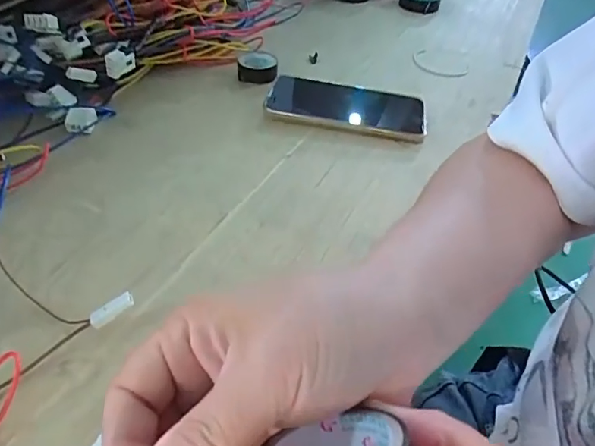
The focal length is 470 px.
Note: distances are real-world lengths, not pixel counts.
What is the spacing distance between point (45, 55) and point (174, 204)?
0.698ft

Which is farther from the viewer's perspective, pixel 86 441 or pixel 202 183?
pixel 202 183

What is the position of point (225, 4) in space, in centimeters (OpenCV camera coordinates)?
(-8.4, -25.4, 54.9)

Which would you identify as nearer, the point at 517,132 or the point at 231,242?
the point at 517,132

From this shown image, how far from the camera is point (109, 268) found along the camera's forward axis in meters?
0.327

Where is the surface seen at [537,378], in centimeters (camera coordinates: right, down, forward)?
(16.2, 10.5, 31.9)

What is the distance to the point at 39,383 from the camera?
263 millimetres

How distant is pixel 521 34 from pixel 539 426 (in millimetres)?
597

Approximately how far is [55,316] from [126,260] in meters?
0.059

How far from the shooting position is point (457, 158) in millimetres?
299

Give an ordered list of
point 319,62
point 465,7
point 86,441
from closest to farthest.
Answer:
point 86,441, point 319,62, point 465,7

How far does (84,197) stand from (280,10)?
0.429m

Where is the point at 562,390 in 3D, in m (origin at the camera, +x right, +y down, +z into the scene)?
(0.132, 0.083, 0.235)

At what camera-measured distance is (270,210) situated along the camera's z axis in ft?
1.240

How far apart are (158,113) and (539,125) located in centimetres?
34.9

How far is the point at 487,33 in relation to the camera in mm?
696

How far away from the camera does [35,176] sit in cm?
37.9

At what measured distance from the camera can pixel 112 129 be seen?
44.1cm

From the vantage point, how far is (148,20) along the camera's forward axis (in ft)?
1.620

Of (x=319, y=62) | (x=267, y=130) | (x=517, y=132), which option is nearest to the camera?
(x=517, y=132)

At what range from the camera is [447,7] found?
30.34 inches

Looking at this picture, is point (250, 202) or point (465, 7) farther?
point (465, 7)

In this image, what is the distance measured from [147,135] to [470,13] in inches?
23.49
